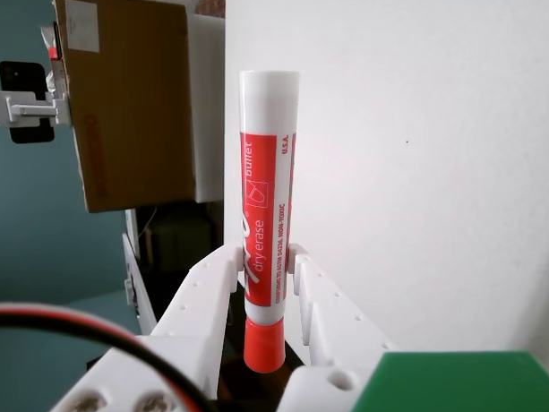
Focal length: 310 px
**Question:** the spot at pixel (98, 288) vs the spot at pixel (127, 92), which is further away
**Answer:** The spot at pixel (98, 288) is deeper.

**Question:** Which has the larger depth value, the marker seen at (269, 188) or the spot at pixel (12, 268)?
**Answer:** The spot at pixel (12, 268) is further.

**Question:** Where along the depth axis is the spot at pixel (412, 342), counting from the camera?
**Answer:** Depth: 22.7 centimetres.

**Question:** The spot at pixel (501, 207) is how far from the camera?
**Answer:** It's about 16.5 centimetres away.

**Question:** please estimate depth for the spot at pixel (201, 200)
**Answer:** Estimated at 78.8 centimetres.

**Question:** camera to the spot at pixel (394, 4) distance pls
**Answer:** It's roughly 20.3 centimetres from the lens.

